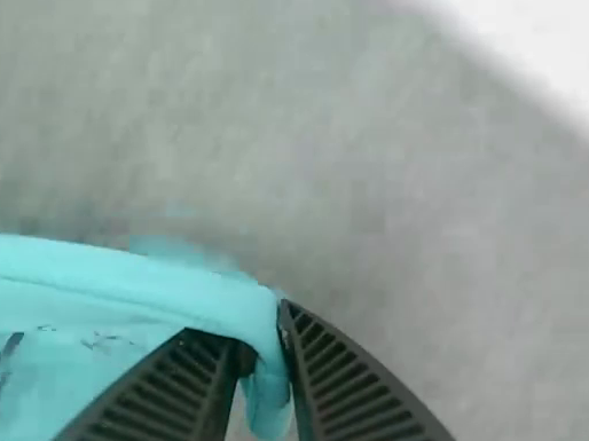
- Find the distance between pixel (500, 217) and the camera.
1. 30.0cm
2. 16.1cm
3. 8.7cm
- 1. 30.0cm
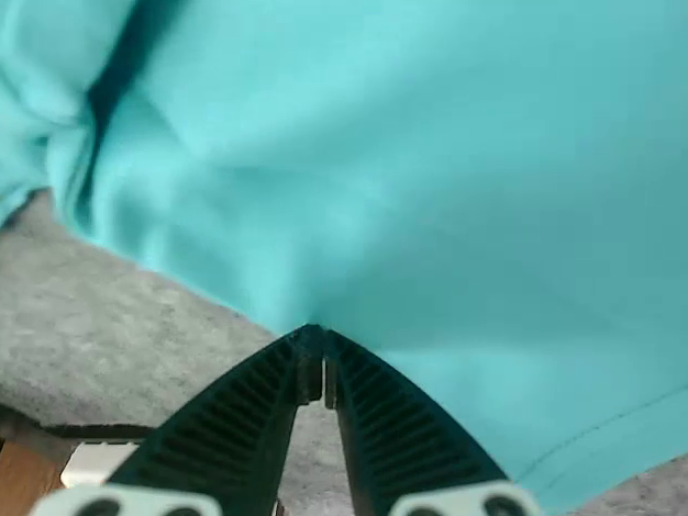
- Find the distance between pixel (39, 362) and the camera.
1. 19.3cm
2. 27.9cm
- 1. 19.3cm
